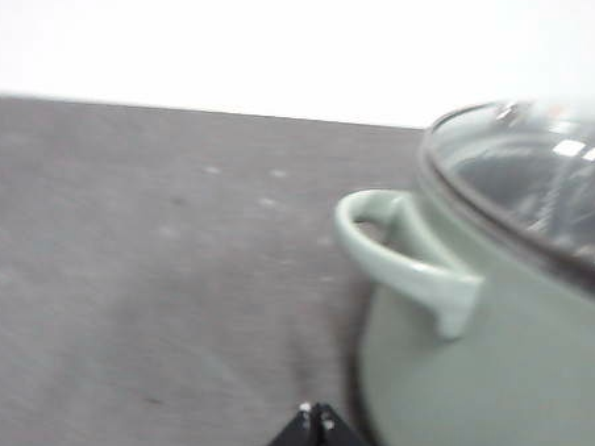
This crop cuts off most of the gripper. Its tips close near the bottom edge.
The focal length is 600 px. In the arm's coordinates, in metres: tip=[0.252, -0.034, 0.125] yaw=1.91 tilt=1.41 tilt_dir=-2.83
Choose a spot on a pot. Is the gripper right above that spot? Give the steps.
Pot: pixel (544, 370)
Where the gripper would land: below the image
Gap right in the image ≈ 0.072 m
Gap up in the image ≈ 0.049 m
Image right, in the arm's axes = (cos(yaw), sin(yaw)) = (cos(1.91), sin(1.91)) = (-0.333, 0.943)
Image up, in the arm's axes = (-sin(yaw), cos(yaw)) = (-0.943, -0.333)
Move = gap right × image right + gap up × image up = 0.072 × (-0.333, 0.943) + 0.049 × (-0.943, -0.333) = (-0.070, 0.052) m
Target = tip + move = (0.252, -0.034) + (-0.070, 0.052) = (0.182, 0.018) m
Distance to move = √((-0.070)² + 0.052²) = 0.087 m
Lined up (within 0.02 m)? 0.087 ≥ 0.02, so no
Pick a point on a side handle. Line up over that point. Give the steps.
Side handle: pixel (408, 263)
Where the gripper would land: below the image
Gap right in the image ≈ 0.029 m
Gap up in the image ≈ 0.074 m
Image right, in the arm's axes = (cos(yaw), sin(yaw)) = (cos(1.91), sin(1.91)) = (-0.333, 0.943)
Image up, in the arm's axes = (-sin(yaw), cos(yaw)) = (-0.943, -0.333)
Move = gap right × image right + gap up × image up = 0.029 × (-0.333, 0.943) + 0.074 × (-0.943, -0.333) = (-0.079, 0.003) m
Target = tip + move = (0.252, -0.034) + (-0.079, 0.003) = (0.173, -0.031) m
Distance to move = √((-0.079)² + 0.003²) = 0.079 m
Already lined up (within 0.02 m)? 0.079 ≥ 0.02, so no
